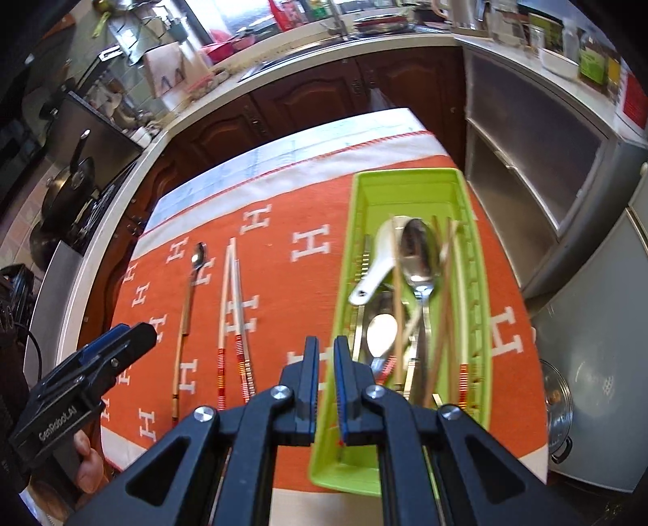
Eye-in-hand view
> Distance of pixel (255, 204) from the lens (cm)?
36.4
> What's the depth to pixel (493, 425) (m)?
0.141
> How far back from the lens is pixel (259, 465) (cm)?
4.8
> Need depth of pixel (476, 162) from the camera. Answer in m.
0.757
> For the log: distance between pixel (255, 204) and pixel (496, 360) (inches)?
14.6
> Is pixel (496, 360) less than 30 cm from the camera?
yes
